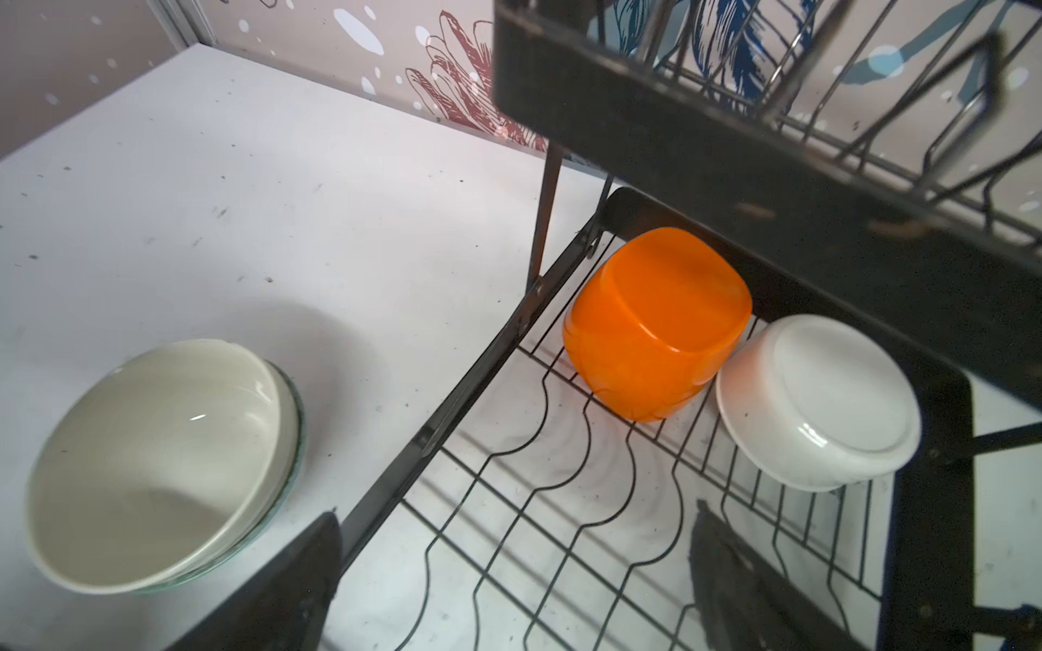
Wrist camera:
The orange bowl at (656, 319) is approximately 11.8 cm in width.
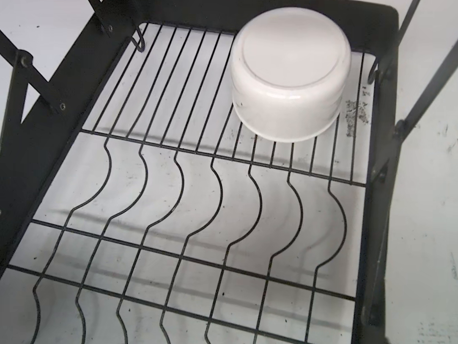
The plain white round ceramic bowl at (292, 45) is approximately 9.3 cm in width.
